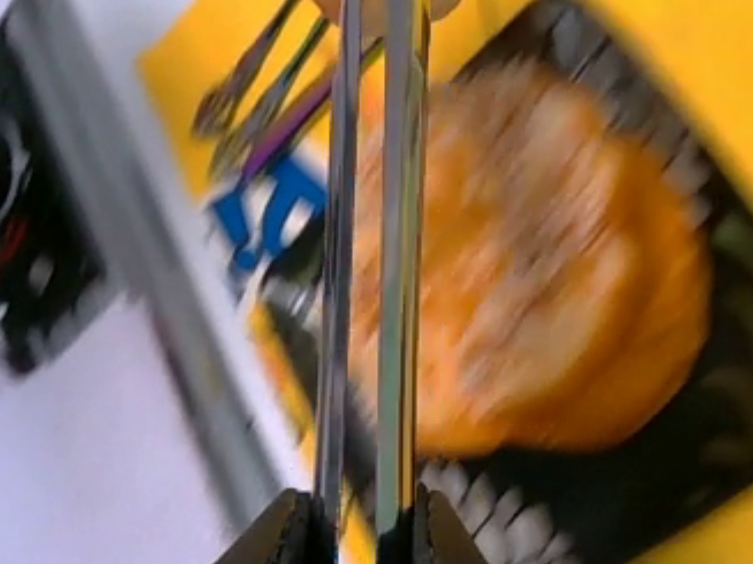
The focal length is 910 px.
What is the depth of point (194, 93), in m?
0.477
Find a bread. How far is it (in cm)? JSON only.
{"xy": [565, 286], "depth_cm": 25.4}
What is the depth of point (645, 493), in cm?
31.4
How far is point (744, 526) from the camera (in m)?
0.305
